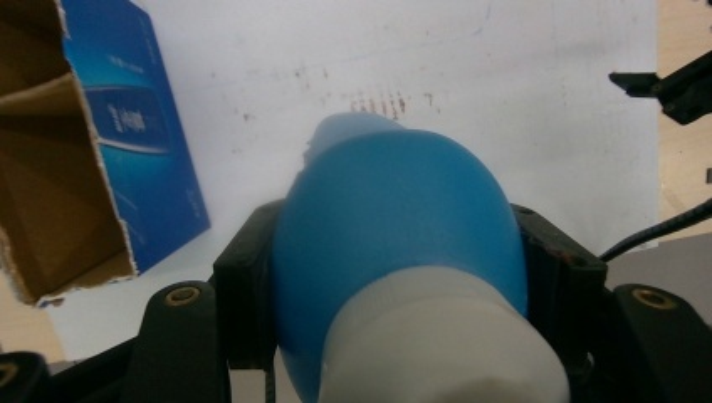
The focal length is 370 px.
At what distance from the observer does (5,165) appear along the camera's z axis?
0.29 metres

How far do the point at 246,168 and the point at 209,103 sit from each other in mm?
84

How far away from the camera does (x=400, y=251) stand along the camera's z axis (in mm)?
69

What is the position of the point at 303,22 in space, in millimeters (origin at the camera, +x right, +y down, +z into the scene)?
(-59, -200, 404)

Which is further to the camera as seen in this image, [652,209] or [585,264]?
[652,209]

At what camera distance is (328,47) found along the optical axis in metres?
0.41

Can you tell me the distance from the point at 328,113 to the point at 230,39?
134 mm

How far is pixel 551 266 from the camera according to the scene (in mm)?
78

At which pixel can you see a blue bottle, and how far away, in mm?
[395,227], 72 mm

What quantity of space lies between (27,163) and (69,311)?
0.23m

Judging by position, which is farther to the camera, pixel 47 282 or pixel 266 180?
pixel 266 180

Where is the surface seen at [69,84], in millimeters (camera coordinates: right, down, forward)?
(-206, -85, 260)

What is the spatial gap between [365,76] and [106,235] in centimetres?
33.3

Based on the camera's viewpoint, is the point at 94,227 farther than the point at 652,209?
No

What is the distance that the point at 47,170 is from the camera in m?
0.33

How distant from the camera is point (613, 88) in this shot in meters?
0.44

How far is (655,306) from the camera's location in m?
0.06

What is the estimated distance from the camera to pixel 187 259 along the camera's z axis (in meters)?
0.44
